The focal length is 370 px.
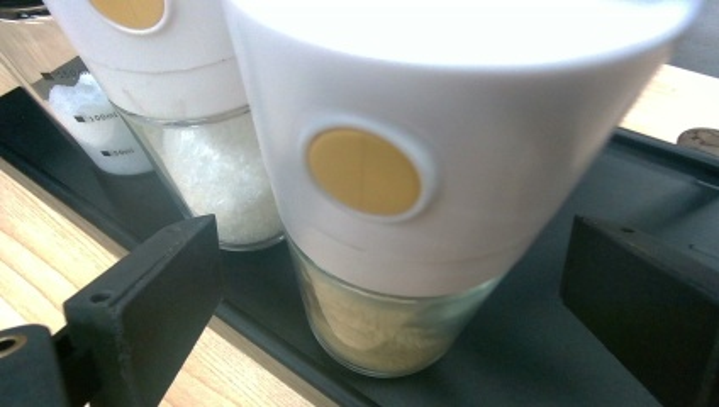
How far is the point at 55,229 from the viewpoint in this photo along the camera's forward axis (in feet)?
0.610

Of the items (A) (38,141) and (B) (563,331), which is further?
(A) (38,141)

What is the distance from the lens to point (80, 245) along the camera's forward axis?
0.181 meters

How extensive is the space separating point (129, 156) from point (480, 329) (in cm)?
19.8

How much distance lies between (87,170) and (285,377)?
167 mm

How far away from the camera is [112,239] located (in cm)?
18.1

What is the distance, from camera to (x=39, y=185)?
0.203 meters

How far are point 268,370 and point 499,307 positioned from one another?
0.335ft

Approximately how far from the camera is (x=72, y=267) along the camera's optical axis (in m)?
0.173

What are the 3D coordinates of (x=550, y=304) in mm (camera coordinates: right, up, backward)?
(85, -45, -163)

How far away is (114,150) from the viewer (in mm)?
194

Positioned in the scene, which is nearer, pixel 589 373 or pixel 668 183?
pixel 589 373

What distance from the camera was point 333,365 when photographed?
147mm

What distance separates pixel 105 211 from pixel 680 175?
1.025 feet

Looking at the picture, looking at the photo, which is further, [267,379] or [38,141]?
[38,141]

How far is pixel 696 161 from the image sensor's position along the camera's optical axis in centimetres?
20.0

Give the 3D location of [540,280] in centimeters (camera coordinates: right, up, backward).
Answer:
(8.4, -3.6, -17.0)
